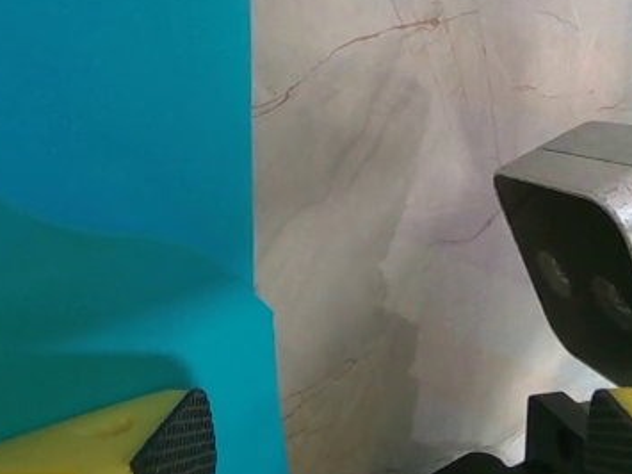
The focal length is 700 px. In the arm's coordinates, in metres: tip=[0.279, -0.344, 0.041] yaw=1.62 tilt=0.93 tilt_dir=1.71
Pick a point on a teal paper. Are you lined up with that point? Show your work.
Teal paper: pixel (41, 230)
Where the gripper would land if it went straight down: (268, 358)
Error right in the picture ≈ -0.028 m
Error up in the picture ≈ 0.033 m
Picture right, in the arm's axes = (cos(yaw), sin(yaw)) = (cos(1.62), sin(1.62)) = (-0.049, 0.999)
Picture up, in the arm's axes = (-sin(yaw), cos(yaw)) = (-0.999, -0.049)
Move = error right × picture right + error up × picture up = -0.028 × (-0.049, 0.999) + 0.033 × (-0.999, -0.049) = (-0.032, -0.030) m
New position = tip + move = (0.279, -0.344) + (-0.032, -0.030) = (0.247, -0.374) m
Distance to move = √((-0.032)² + (-0.030)²) = 0.044 m
Lined up (within 0.02 m)? 0.044 ≥ 0.02, so no
